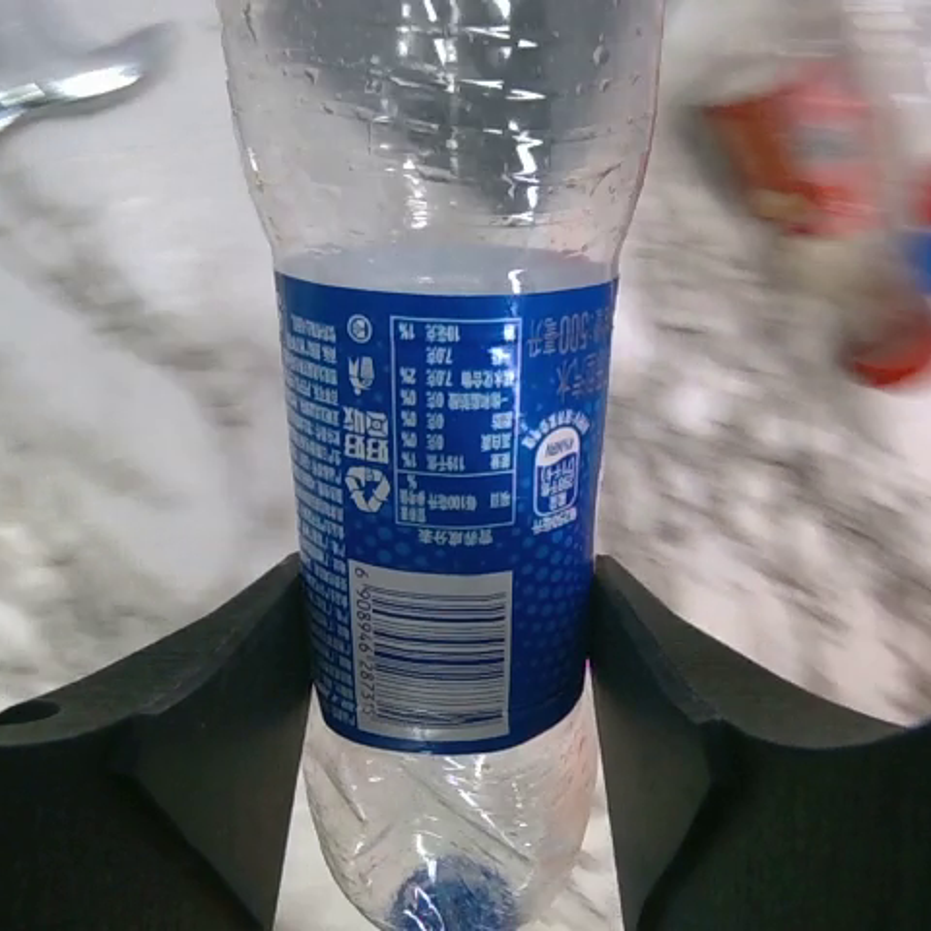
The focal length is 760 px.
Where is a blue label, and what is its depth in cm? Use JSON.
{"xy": [449, 416], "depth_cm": 10.3}
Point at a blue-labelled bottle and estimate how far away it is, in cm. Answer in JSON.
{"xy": [445, 150], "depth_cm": 10.2}
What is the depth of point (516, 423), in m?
0.106
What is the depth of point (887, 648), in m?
0.363
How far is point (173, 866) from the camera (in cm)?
7.8
